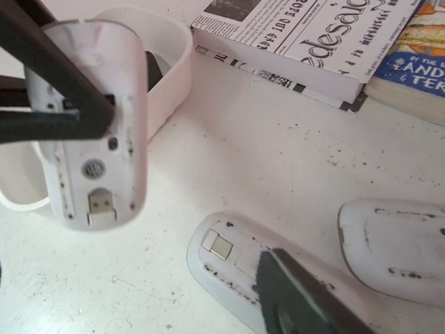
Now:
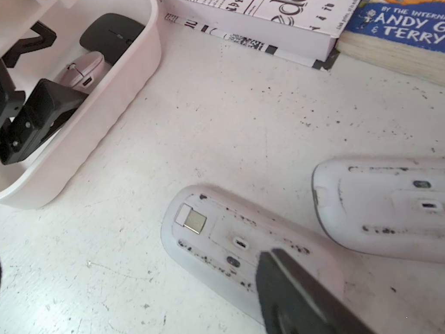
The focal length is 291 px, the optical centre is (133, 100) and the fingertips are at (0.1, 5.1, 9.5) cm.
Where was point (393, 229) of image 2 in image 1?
[419, 274]
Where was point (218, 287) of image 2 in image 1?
[242, 314]
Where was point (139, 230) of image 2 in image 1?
[164, 251]
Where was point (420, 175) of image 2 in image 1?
out of view
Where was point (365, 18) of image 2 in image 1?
[394, 66]
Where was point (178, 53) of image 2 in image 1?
[208, 84]
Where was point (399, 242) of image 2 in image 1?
[426, 288]
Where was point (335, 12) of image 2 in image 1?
[364, 59]
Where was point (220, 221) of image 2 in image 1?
[247, 249]
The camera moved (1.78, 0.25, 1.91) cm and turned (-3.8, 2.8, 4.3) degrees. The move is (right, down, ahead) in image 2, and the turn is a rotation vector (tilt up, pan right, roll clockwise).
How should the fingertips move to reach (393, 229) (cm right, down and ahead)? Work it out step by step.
Same point in image 1: (419, 274)
Lens distortion: small
Corrected for the turn = (419, 274) rotated by (3.8, -2.8, -4.3) degrees = (394, 222)
Disparity in y = 222 - 229 = -7 px, too small to triangulate
Depth: about 17.1 cm
Right of the camera: about 15.3 cm
Down from the camera: about 7.1 cm
Offset = (right, down, depth) - fingertips = (15.3, 7.1, 17.1) - (0.1, 5.1, 9.5) = (15.2, 2.0, 7.6) cm
Between the fingers? no
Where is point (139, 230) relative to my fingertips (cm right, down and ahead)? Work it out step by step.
Same point in image 1: (164, 251)
Lens distortion: small
Corrected for the turn = (164, 251) rotated by (3.8, -2.8, -4.3) degrees = (159, 225)
Disparity in x = 159 - 139 = 20 px
Pixels from centre = 159 - 133 = 26 px
Depth = (focal length * move right - pixels from centre * move ahead) / disparity = (291 * 1.78 - 26 * 1.91) / 20 = (517.98 - 49.66) / 20 = 468.32 / 20 = 23.4 cm
Right of the camera: about 0.4 cm
Down from the camera: about 9.8 cm
Offset = (right, down, depth) - fingertips = (0.4, 9.8, 23.4) - (0.1, 5.1, 9.5) = (0.3, 4.7, 13.9) cm
Between the fingers? no
